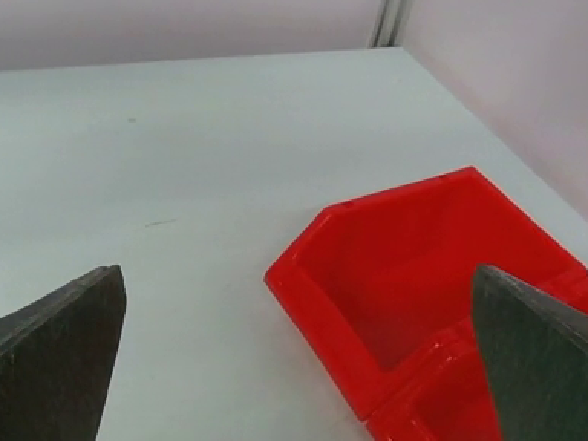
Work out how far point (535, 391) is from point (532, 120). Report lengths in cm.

57

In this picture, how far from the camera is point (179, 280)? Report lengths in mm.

432

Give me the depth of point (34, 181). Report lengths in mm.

483

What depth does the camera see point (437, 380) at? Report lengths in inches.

13

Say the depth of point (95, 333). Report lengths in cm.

13

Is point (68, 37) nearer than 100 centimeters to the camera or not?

yes

